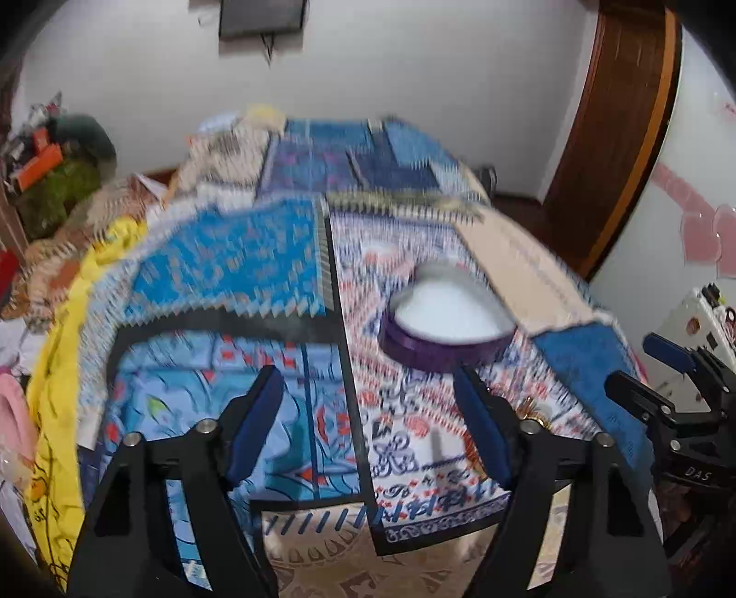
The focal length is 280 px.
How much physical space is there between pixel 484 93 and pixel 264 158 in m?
1.514

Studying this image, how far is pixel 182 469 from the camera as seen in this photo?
0.164ft

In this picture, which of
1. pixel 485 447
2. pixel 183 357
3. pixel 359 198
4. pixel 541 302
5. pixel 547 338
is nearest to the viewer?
pixel 485 447

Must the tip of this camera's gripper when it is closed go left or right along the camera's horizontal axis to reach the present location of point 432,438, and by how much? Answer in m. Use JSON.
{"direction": "right", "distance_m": 0.041}

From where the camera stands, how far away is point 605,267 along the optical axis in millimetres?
946

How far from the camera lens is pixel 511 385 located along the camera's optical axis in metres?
0.190

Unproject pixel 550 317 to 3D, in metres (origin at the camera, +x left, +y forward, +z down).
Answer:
(-0.201, 0.266, 0.023)

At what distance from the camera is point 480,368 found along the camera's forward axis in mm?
201

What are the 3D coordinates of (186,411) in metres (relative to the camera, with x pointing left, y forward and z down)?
(0.115, 0.142, 0.073)

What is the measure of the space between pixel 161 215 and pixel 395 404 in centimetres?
54.8

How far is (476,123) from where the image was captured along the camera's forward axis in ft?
4.755

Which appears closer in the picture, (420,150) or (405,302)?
(405,302)

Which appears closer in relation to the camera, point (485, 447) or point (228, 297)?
point (485, 447)

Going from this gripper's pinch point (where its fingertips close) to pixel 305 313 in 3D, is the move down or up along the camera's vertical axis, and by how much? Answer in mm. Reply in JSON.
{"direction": "up", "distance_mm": 20}

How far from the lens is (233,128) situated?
54.1 centimetres

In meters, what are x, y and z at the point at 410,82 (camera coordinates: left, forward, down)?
(-0.228, 1.203, -1.162)

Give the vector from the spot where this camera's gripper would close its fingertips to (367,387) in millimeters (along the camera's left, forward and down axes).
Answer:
(1, 61, 29)

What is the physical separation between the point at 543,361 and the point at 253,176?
1.885ft

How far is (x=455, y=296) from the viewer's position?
227mm

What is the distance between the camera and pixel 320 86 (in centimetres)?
113.3

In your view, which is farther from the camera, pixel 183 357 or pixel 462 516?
pixel 183 357

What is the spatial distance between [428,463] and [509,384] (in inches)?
3.55

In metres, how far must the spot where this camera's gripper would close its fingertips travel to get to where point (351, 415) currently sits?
0.065

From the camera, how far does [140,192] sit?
67.5 cm

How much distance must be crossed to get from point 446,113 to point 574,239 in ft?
4.071

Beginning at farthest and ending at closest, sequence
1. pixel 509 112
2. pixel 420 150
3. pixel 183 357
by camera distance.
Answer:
pixel 509 112 → pixel 420 150 → pixel 183 357

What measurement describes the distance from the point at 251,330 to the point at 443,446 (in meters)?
0.157
